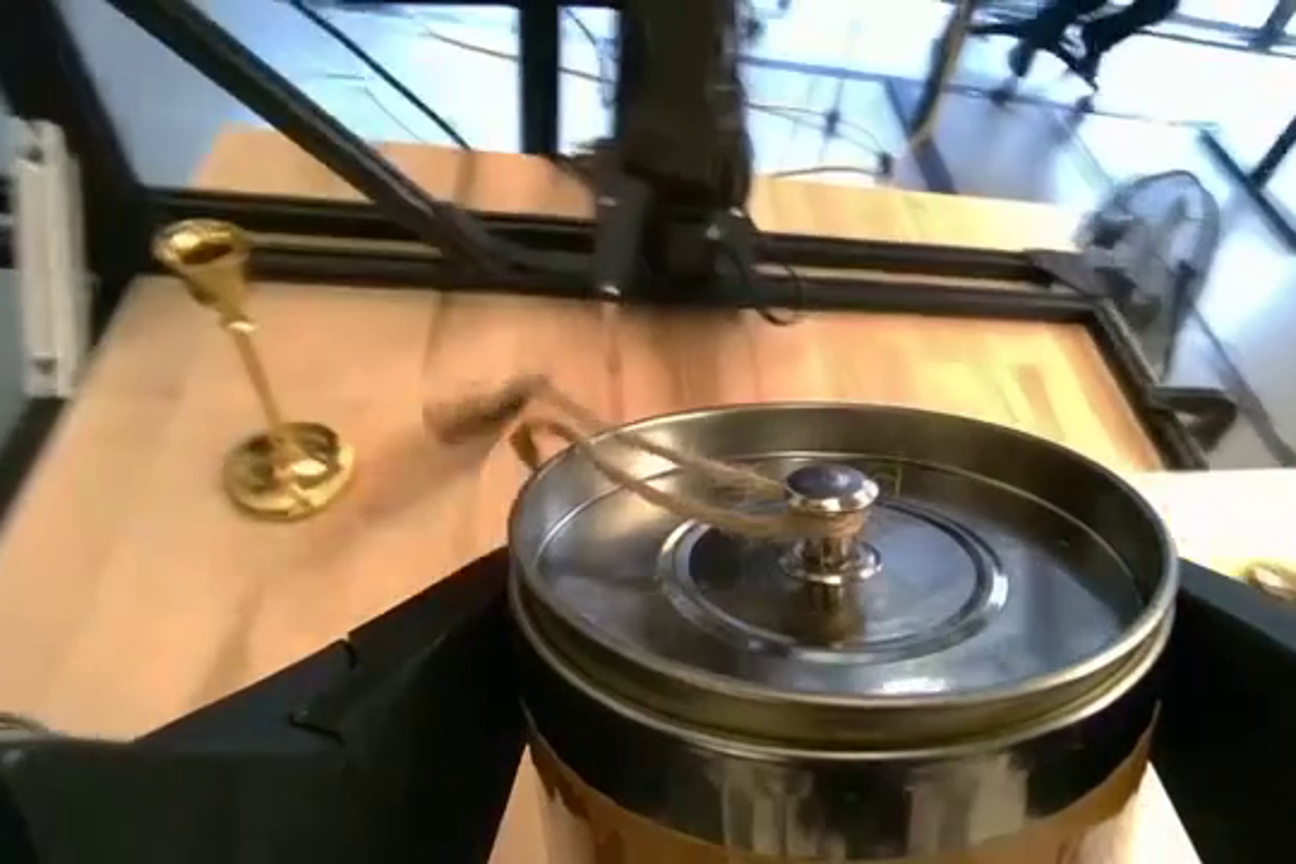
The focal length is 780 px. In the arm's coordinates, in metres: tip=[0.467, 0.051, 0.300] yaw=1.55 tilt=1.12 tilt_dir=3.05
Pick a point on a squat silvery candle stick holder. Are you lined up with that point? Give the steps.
Squat silvery candle stick holder: at (834, 601)
Spot straight below the gripper: (839, 562)
Offset right in the image ~ -0.005 m
Offset up in the image ~ -0.016 m
Image right, in the arm's axes = (cos(yaw), sin(yaw)) = (cos(1.55), sin(1.55)) = (0.021, 1.000)
Image up, in the arm's axes = (-sin(yaw), cos(yaw)) = (-1.000, 0.021)
Move = offset right * image right + offset up * image up = -0.005 * (0.021, 1.000) + (-0.016) * (-1.000, 0.021) = (0.016, -0.005) m
Goal = tip + move = (0.467, 0.051) + (0.016, -0.005) = (0.483, 0.046) m
Length of the move = sqrt(0.016**2 + (-0.005)**2) = 0.017 m
Lined up (within 0.02 m)? 0.017 < 0.02, so yes
